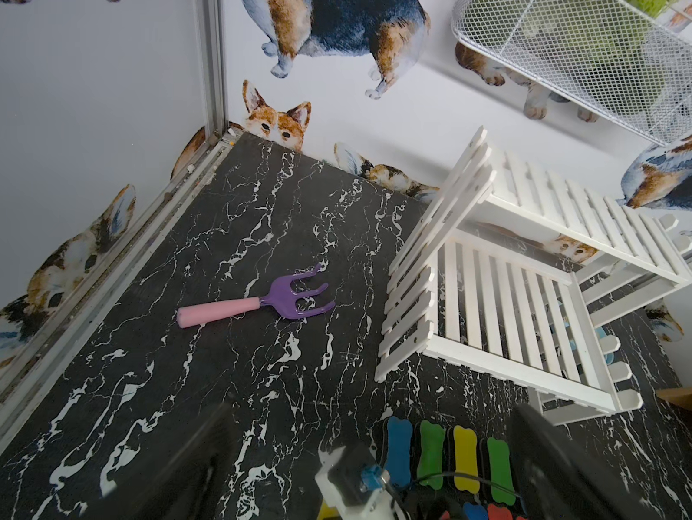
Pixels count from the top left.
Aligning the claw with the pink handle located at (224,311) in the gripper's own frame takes 8 inches left and 6 inches down.
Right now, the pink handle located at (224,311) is 15 inches from the gripper tips.
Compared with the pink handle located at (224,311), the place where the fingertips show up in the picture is lower.
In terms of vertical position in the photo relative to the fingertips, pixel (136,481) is further down.
